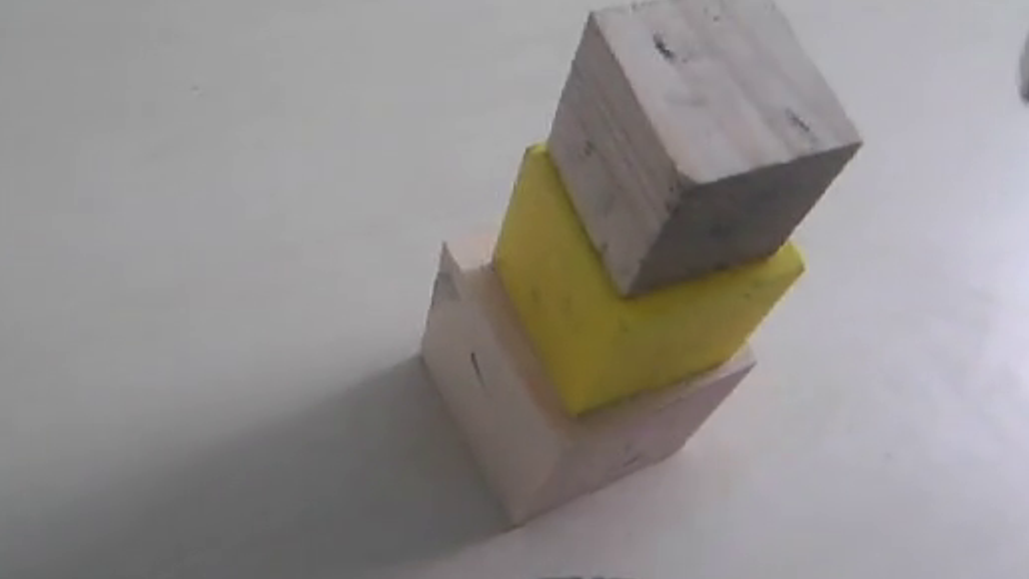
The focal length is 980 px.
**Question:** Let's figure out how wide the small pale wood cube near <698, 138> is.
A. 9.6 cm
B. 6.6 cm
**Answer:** B

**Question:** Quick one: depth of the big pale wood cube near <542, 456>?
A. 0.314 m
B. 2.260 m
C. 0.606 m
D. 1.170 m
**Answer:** A

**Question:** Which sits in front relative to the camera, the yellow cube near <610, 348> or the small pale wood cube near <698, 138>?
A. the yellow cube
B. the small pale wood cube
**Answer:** B

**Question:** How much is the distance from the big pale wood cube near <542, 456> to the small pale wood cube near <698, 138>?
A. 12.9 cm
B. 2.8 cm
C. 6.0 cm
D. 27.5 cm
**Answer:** A

